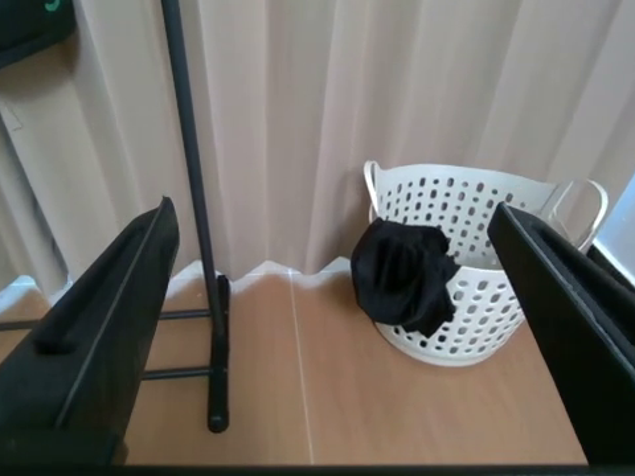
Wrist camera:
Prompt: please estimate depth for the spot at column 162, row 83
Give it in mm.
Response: 838 millimetres

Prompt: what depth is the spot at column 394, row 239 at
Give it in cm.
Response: 77.4 centimetres

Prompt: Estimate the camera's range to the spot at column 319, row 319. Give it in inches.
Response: 41.5 inches

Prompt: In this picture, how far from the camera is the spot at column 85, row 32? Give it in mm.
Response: 695 millimetres

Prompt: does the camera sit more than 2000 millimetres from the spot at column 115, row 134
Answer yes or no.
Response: no

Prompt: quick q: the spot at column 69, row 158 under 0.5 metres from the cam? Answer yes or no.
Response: no

